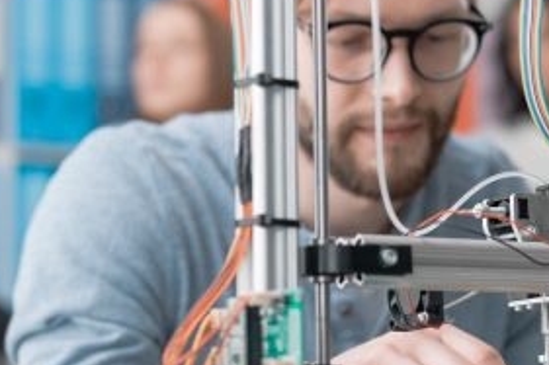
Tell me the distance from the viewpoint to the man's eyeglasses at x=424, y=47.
2.33 m.

